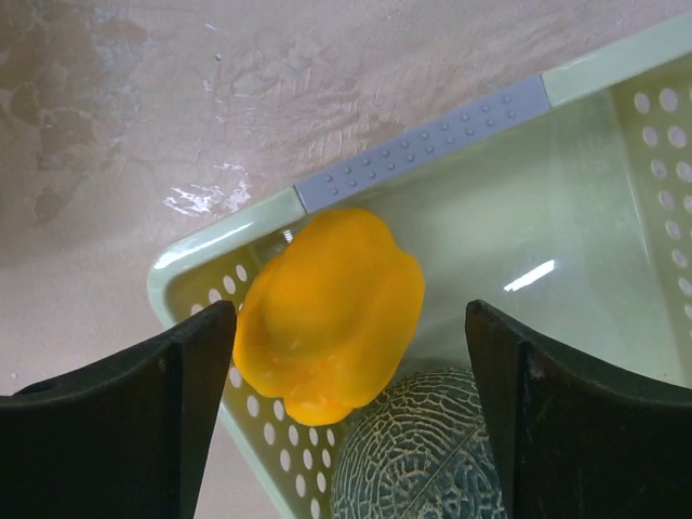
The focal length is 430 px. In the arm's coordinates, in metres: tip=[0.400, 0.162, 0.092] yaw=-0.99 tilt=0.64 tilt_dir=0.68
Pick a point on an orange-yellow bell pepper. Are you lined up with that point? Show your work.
Orange-yellow bell pepper: pixel (328, 319)
Where the gripper would land if it went straight down: (350, 307)
Offset right in the image ≈ -0.008 m
Offset up in the image ≈ -0.003 m
Image right, in the arm's axes = (cos(yaw), sin(yaw)) = (cos(-0.99), sin(-0.99)) = (0.549, -0.836)
Image up, in the arm's axes = (-sin(yaw), cos(yaw)) = (0.836, 0.549)
Move = offset right × image right + offset up × image up = -0.008 × (0.549, -0.836) + (-0.003) × (0.836, 0.549) = (-0.007, 0.005) m
Goal = tip + move = (0.400, 0.162) + (-0.007, 0.005) = (0.393, 0.167) m
Length of the move = √((-0.007)² + 0.005²) = 0.009 m
Lined up (within 0.02 m)? 0.009 < 0.02, so yes
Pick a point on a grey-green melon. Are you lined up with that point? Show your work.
Grey-green melon: pixel (414, 460)
Where the gripper would land if it went straight down: (350, 307)
Offset right in the image ≈ 0.025 m
Offset up in the image ≈ -0.056 m
Image right, in the arm's axes = (cos(yaw), sin(yaw)) = (cos(-0.99), sin(-0.99)) = (0.549, -0.836)
Image up, in the arm's axes = (-sin(yaw), cos(yaw)) = (0.836, 0.549)
Move = offset right × image right + offset up × image up = 0.025 × (0.549, -0.836) + (-0.056) × (0.836, 0.549) = (-0.033, -0.052) m
Goal = tip + move = (0.400, 0.162) + (-0.033, -0.052) = (0.367, 0.110) m
Length of the move = √((-0.033)² + (-0.052)²) = 0.062 m
Lined up (within 0.02 m)? 0.062 ≥ 0.02, so no
